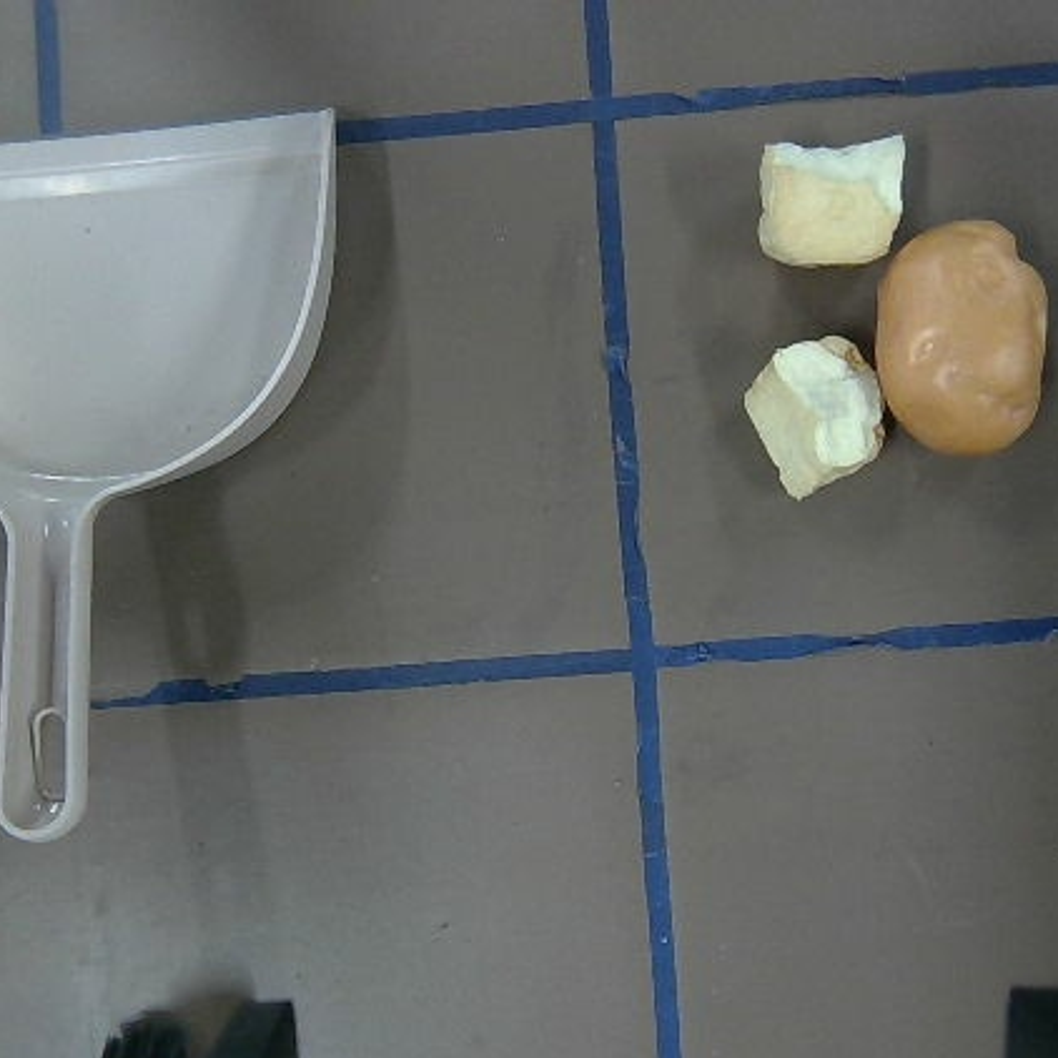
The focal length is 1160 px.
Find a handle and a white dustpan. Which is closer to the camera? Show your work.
Handle: at (41, 745), depth ~ 43.6 cm
White dustpan: at (46, 327), depth ~ 50.7 cm
Comparison: 43.6 < 50.7
Answer: handle
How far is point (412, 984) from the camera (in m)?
0.50
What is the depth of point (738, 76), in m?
0.50
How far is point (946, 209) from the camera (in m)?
0.50
